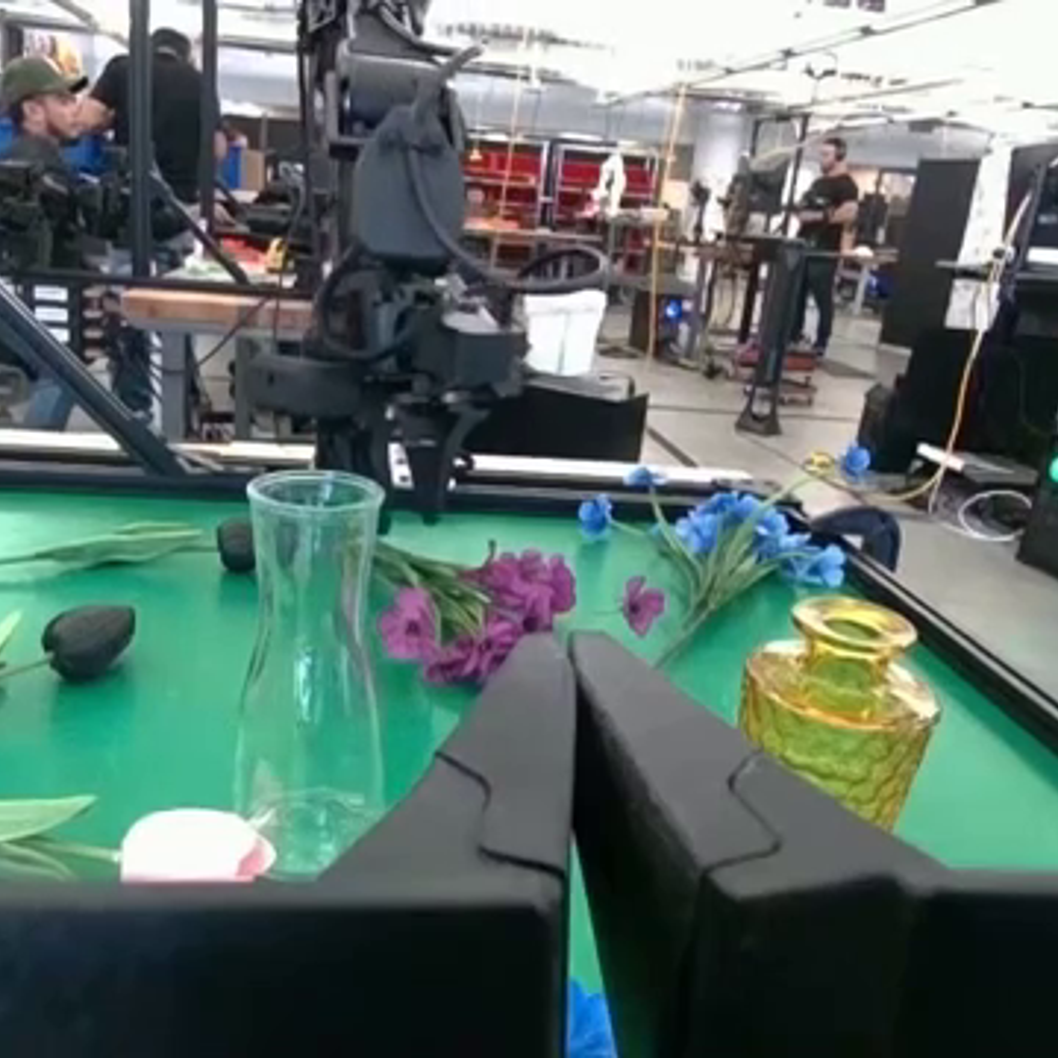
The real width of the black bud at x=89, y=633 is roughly 3.9 centimeters.
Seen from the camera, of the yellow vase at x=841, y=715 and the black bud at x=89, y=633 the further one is the black bud.
